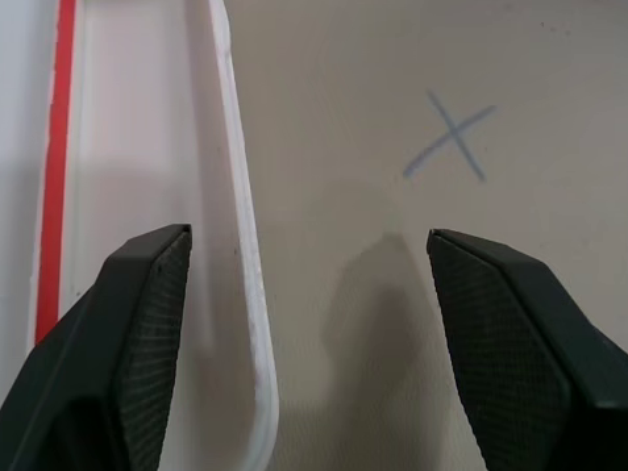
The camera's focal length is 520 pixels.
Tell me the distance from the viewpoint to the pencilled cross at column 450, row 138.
It's roughly 12.7 centimetres from the lens.
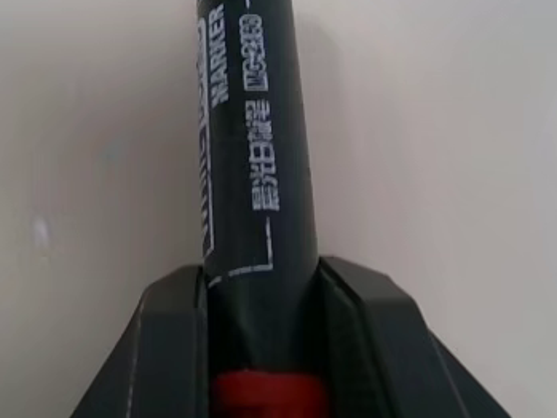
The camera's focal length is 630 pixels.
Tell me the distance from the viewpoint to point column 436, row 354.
It's roughly 6.9 centimetres from the lens.
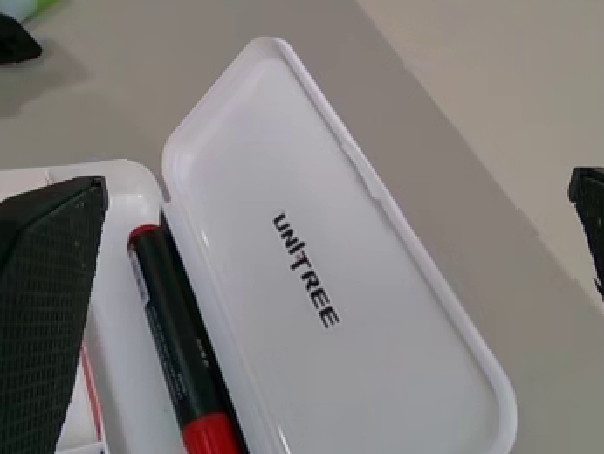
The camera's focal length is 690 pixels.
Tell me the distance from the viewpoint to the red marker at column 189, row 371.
It's roughly 26.3 centimetres from the lens.
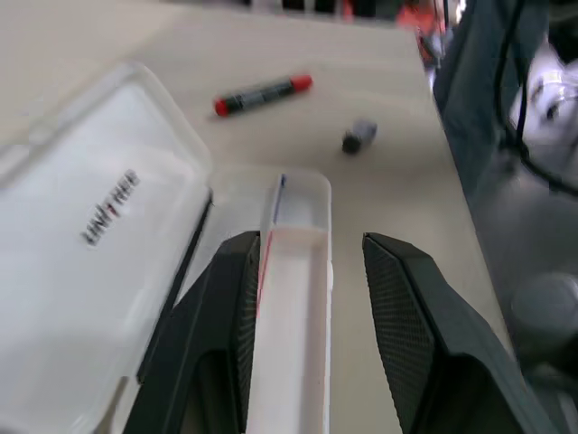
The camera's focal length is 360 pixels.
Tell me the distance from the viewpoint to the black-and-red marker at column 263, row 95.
It's roughly 36.8 centimetres from the lens.
